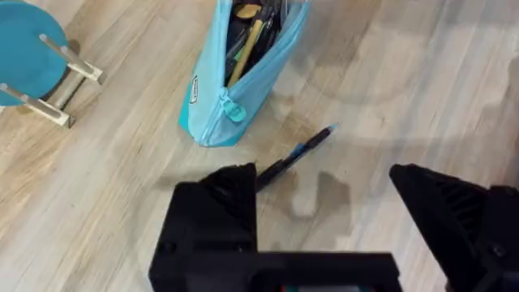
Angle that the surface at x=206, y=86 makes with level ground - 64°
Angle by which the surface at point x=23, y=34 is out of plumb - 9°
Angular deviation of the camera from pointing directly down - 12°
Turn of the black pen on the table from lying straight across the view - 38°
